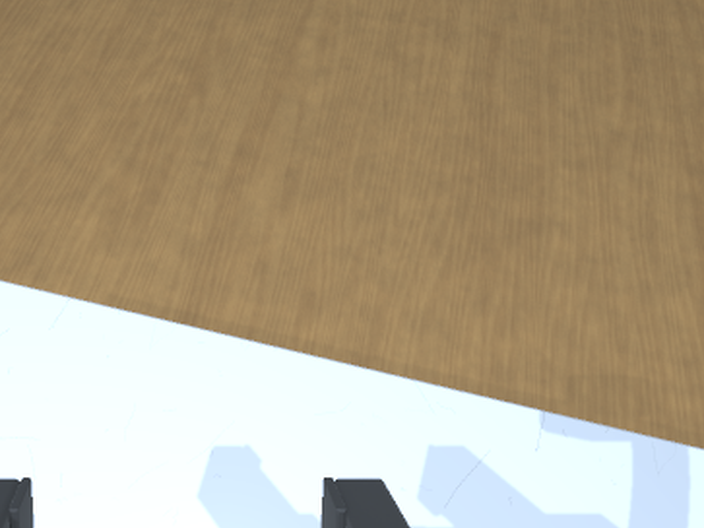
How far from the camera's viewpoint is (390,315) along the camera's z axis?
1.389 m

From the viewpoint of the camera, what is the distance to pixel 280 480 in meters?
0.305

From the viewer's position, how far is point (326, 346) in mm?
1322

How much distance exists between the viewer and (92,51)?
169.6 centimetres

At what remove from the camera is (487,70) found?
1.860 metres

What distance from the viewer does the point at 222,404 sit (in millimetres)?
321
